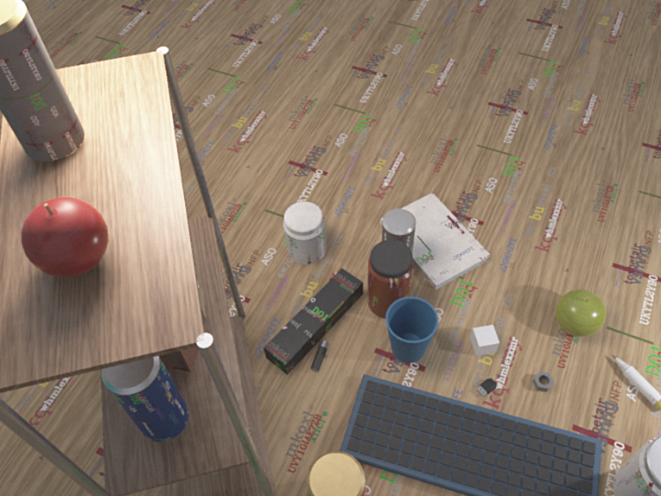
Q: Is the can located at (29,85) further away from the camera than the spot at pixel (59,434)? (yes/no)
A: No
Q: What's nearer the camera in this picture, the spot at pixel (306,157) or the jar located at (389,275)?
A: The jar located at (389,275)
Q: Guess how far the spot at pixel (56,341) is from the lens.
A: 18.2 inches
